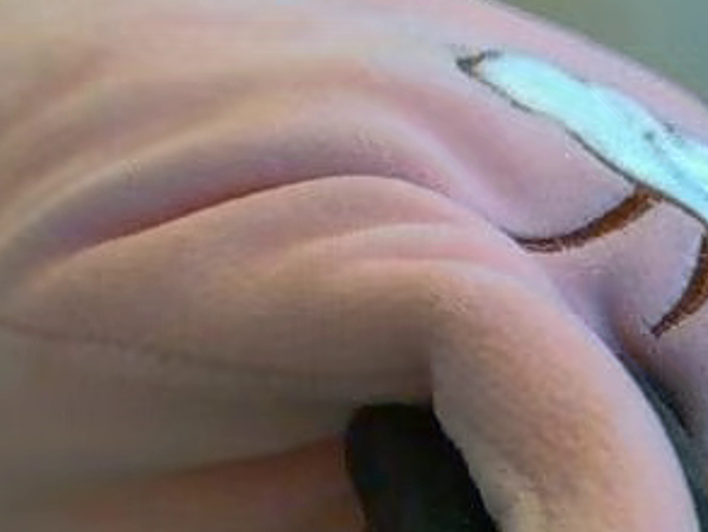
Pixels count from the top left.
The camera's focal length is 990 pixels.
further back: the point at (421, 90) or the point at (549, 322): The point at (421, 90)
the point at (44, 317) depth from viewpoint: 11 cm
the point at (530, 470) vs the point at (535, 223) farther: The point at (535, 223)
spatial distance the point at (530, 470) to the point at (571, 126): 7 cm
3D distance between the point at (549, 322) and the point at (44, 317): 6 cm
